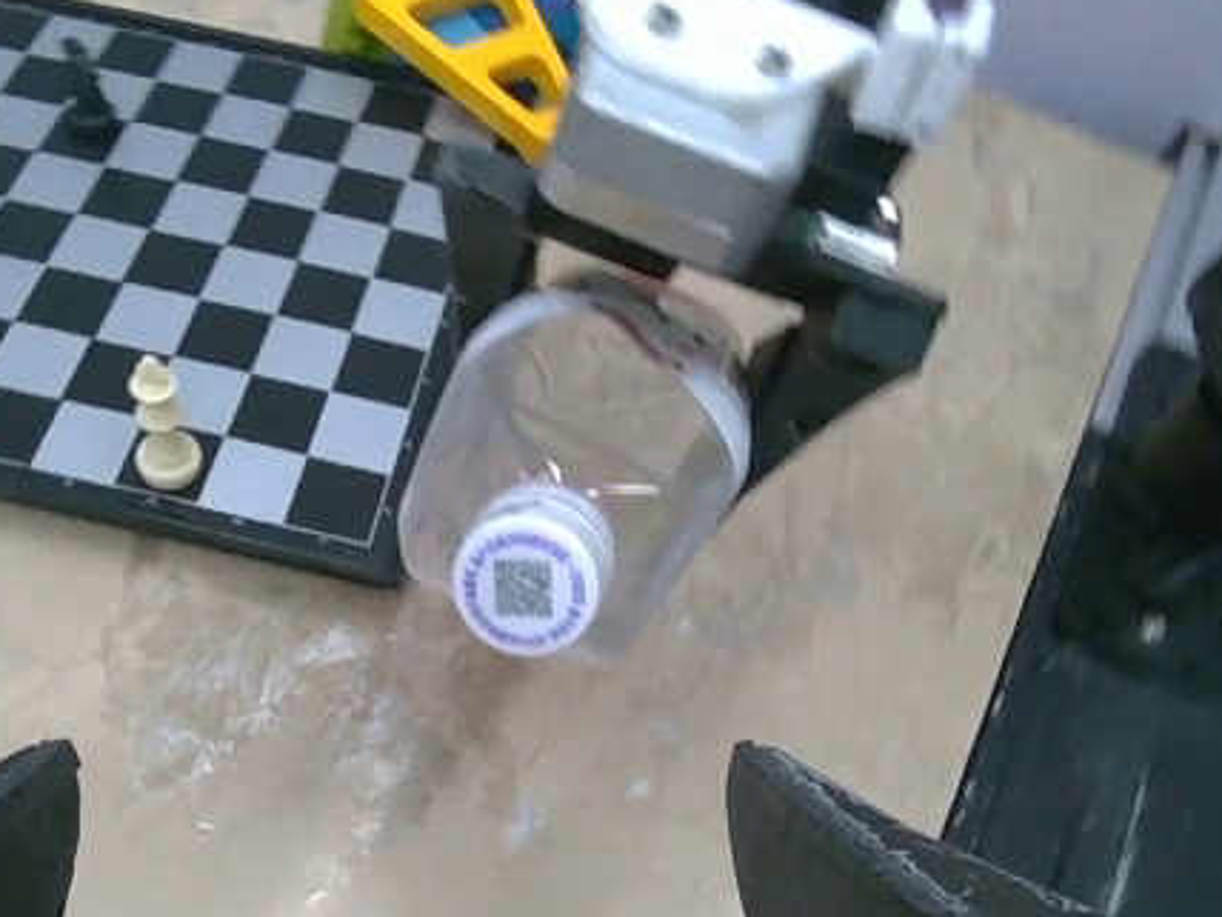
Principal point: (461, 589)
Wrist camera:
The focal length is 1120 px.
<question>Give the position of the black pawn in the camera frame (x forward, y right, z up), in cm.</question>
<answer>[54.6, -18.3, 23.3]</answer>
